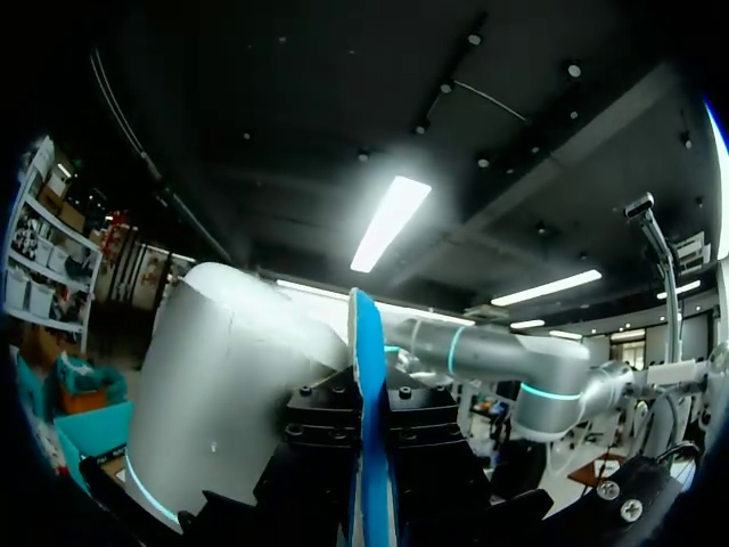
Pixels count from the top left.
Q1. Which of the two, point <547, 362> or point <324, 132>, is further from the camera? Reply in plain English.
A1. In this photo, of point <547, 362> and point <324, 132>, the more distant one is point <324, 132>.

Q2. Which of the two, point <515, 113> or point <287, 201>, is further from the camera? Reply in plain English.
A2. In this photo, of point <515, 113> and point <287, 201>, the more distant one is point <287, 201>.

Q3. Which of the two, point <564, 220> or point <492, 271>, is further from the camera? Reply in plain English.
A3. In this photo, of point <564, 220> and point <492, 271>, the more distant one is point <492, 271>.

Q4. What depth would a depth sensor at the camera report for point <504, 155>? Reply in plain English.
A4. The range from the camera to point <504, 155> is 1.74 meters.

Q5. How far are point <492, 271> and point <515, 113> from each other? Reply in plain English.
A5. Point <515, 113> lies at a distance from point <492, 271> of about 2.65 meters.

